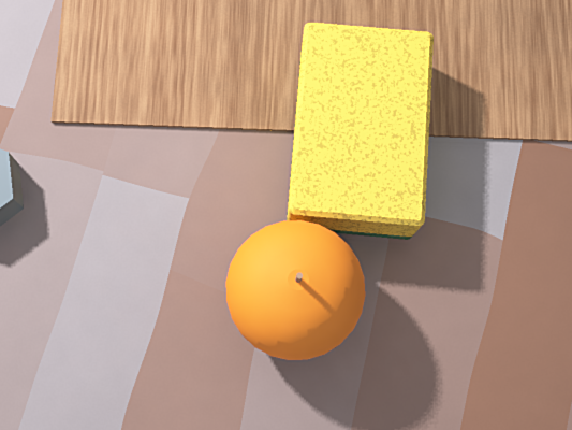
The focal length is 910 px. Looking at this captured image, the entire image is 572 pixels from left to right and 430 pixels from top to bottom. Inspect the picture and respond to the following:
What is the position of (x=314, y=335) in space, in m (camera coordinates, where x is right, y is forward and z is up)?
(0.012, 0.371, -0.049)

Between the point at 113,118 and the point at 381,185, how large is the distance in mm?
135

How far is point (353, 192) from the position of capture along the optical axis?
397mm

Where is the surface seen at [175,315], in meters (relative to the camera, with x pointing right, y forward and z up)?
(-0.051, 0.417, -0.046)

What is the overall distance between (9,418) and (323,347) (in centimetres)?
14.7

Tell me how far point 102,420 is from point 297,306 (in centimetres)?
11.0

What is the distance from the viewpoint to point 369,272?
42.5cm

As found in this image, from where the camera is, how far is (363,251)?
0.427m

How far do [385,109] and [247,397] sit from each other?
0.143 meters

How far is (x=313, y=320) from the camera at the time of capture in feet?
1.207

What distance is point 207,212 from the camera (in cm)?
42.9

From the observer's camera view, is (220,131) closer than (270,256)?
No

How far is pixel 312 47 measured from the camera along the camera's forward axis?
0.412 metres

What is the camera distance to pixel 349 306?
1.230 feet

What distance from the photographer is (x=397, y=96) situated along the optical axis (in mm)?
408

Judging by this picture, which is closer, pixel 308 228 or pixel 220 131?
pixel 308 228
